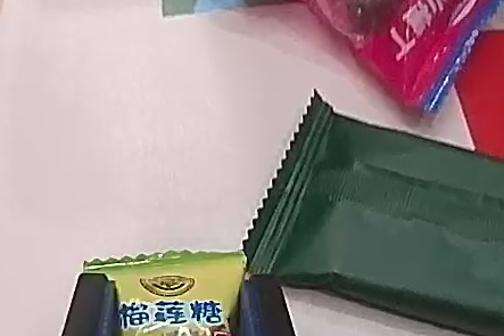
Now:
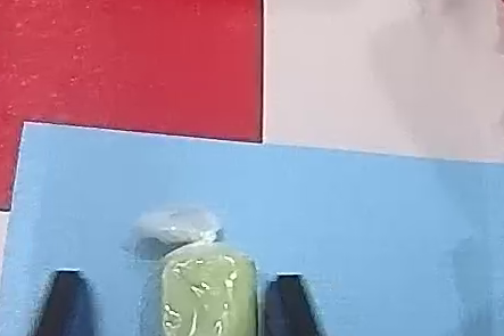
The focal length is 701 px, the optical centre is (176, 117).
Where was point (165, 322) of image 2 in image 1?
out of view
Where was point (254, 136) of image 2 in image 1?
out of view
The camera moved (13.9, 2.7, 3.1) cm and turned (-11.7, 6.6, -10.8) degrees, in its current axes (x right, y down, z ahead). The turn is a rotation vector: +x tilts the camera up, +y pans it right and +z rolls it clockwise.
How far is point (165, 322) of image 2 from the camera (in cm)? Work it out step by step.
Match in image 1: out of view, so can't triangulate
Depth ≈ 12.1 cm
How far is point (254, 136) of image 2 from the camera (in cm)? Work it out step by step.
Match in image 1: out of view, so can't triangulate
Depth ≈ 14.7 cm
